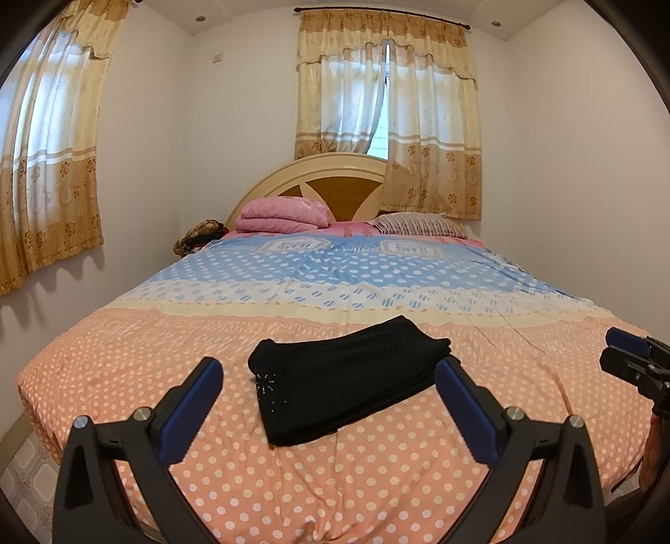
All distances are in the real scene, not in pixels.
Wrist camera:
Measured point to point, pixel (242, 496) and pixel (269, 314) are 40 centimeters apart.
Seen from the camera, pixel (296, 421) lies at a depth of 25 centimeters.
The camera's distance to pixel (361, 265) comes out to 89 centimeters.
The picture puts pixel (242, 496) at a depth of 17 centimeters.
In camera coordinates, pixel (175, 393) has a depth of 7 centimeters.
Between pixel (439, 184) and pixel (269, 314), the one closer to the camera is pixel (269, 314).
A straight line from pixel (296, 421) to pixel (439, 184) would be 191 centimeters long.
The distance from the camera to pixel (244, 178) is 183 centimeters.
